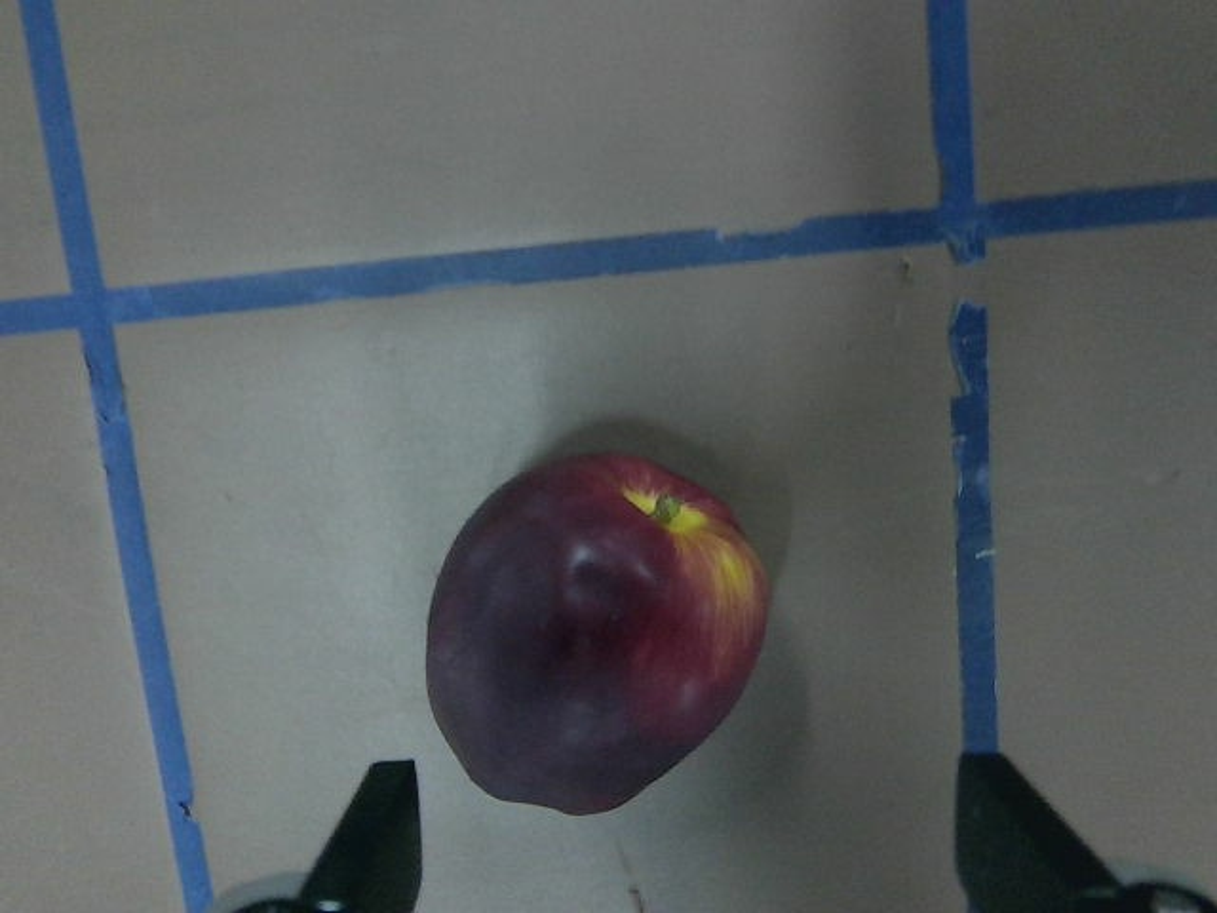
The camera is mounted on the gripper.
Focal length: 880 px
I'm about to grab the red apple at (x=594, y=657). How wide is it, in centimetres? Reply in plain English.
The red apple at (x=594, y=657) is roughly 8.7cm across.

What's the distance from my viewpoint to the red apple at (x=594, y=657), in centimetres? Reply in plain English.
The red apple at (x=594, y=657) is at a depth of 19.0cm.

